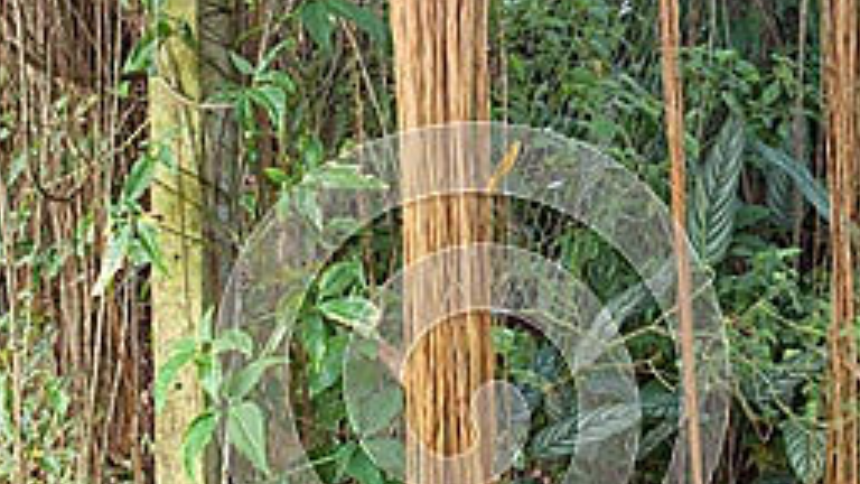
The estimated depth of the green leaf at x=717, y=193 from the camera is 4.46 m.
Between the green leaf at x=717, y=193 and point x=203, y=210, the distance is 1.28 m.
The z-distance from the camera to point x=109, y=38 is 4.03 m.
